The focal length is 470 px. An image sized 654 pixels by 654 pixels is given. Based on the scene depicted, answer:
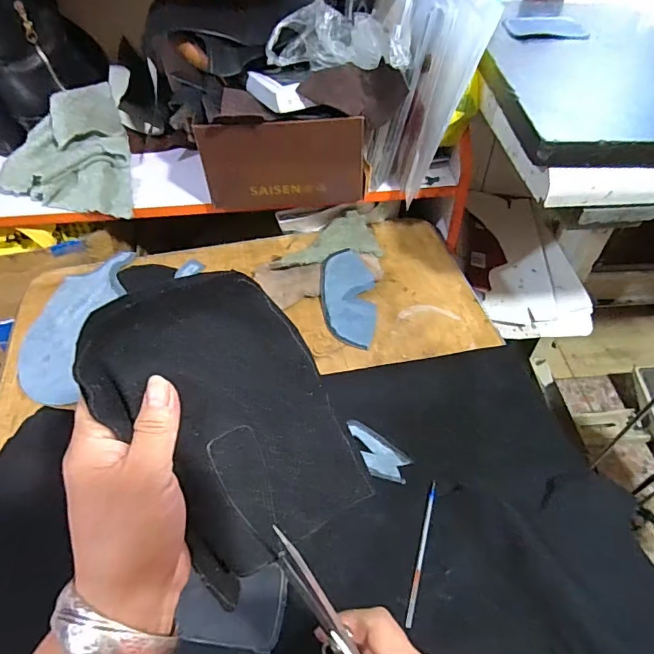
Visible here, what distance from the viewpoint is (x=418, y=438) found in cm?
50.1

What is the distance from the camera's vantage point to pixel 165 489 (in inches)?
8.81

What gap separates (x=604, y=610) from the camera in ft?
1.261

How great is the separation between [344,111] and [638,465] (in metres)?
0.979

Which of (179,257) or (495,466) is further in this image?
(179,257)

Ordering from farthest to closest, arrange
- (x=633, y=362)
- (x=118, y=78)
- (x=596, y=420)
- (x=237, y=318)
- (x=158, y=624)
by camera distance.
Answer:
(x=633, y=362), (x=596, y=420), (x=118, y=78), (x=237, y=318), (x=158, y=624)

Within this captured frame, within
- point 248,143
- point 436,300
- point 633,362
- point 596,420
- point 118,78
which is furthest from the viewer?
point 633,362

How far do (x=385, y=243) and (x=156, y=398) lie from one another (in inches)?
20.92

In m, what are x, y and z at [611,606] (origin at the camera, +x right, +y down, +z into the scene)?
(0.236, 0.231, 0.387)

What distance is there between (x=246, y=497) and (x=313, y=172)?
468 mm

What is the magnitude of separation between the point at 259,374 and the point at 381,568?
0.235 meters

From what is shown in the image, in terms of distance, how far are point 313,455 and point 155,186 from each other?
540mm

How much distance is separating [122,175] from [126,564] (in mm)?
633

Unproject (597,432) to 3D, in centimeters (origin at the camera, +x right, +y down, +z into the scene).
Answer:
(62.4, 24.3, 108.2)

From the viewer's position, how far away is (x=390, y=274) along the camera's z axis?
66.6cm

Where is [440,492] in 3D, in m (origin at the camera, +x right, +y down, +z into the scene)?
(0.111, 0.162, 0.459)

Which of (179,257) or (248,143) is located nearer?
(248,143)

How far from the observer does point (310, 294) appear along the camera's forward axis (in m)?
0.647

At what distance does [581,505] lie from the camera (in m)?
0.441

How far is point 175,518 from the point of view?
22.5 centimetres

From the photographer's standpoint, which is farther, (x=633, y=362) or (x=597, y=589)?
(x=633, y=362)

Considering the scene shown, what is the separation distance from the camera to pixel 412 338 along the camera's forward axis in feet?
1.958

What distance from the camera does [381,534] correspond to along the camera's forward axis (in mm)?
437
